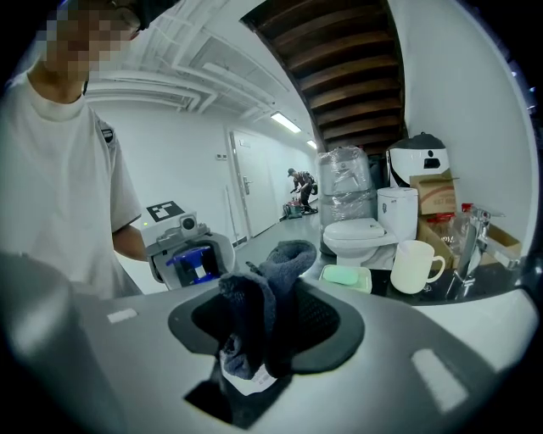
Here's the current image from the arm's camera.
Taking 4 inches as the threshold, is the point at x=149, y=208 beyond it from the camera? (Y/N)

Y

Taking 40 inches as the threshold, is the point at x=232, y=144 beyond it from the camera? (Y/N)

Y

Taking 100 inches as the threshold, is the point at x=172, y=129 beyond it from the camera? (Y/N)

N

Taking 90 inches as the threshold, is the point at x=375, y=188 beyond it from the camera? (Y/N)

N

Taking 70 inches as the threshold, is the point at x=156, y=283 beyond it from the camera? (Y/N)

N

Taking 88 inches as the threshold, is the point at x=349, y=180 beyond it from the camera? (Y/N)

N

